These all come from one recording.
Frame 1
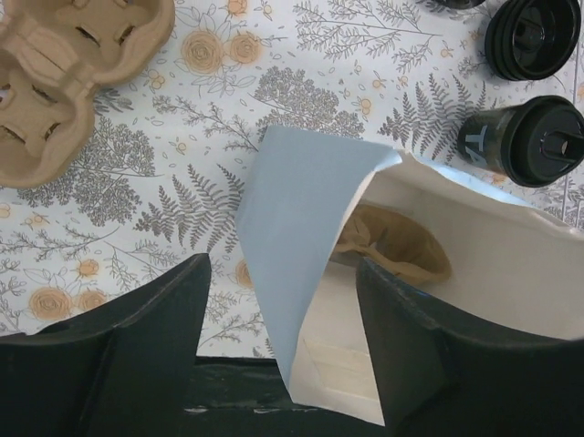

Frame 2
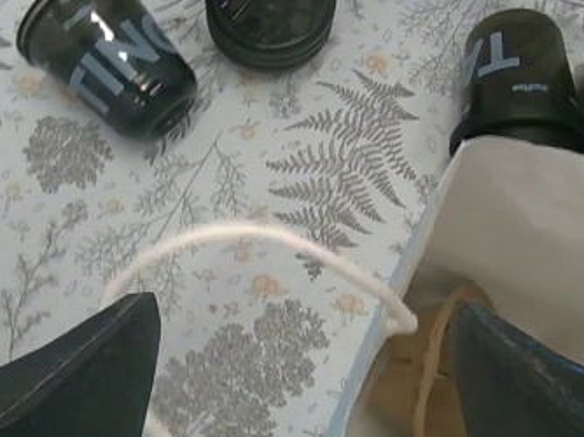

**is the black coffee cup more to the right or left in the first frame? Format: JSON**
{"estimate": "right"}

